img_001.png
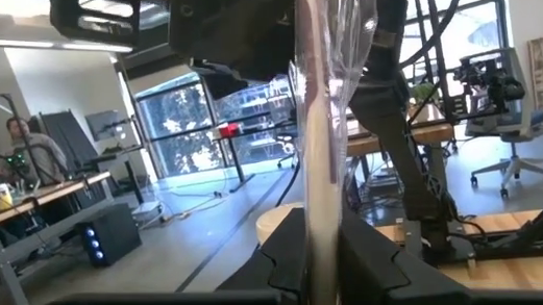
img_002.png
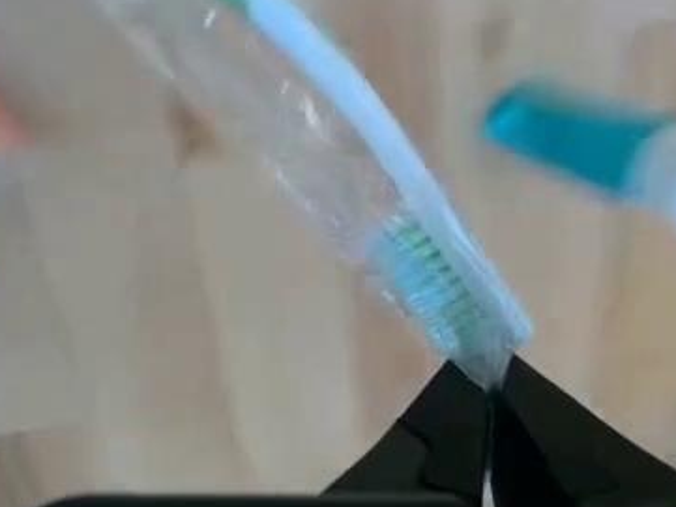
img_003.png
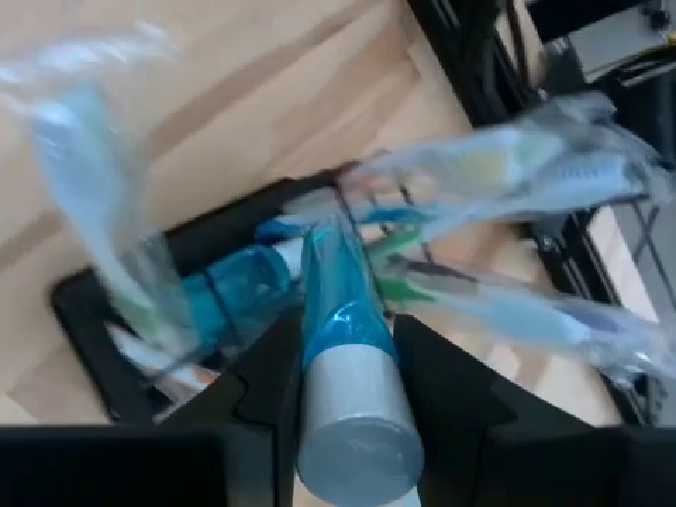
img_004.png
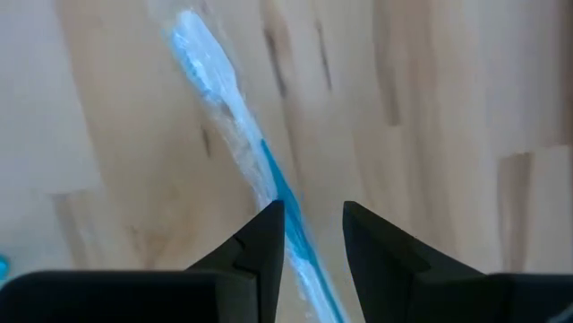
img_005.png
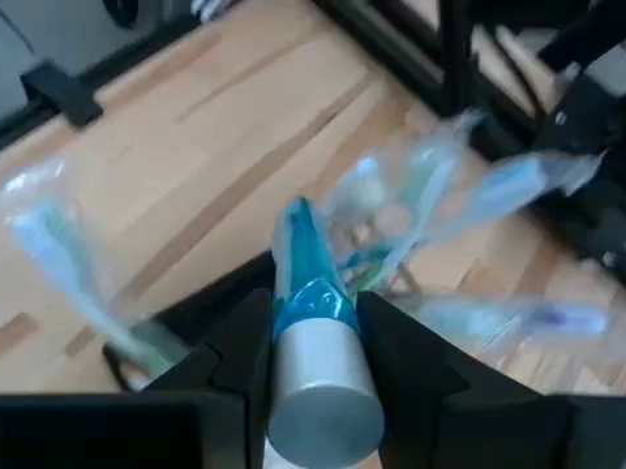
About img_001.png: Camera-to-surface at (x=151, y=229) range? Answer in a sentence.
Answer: Its depth is about 4.2 metres.
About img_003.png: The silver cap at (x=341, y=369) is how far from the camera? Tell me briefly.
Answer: Maybe 0.1 metres.
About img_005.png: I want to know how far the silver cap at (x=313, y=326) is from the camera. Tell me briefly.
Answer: Estimated at 0.1 metres.
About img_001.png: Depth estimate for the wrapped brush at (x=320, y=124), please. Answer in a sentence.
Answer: The depth is 0.1 metres.
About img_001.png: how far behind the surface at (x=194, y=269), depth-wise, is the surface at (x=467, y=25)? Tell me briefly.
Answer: Around 1.3 metres, I think.
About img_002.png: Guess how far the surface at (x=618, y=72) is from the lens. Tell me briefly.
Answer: Maybe 0.2 metres.
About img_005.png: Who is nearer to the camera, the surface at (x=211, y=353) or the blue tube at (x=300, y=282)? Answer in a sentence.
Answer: The nearer one is the surface at (x=211, y=353).
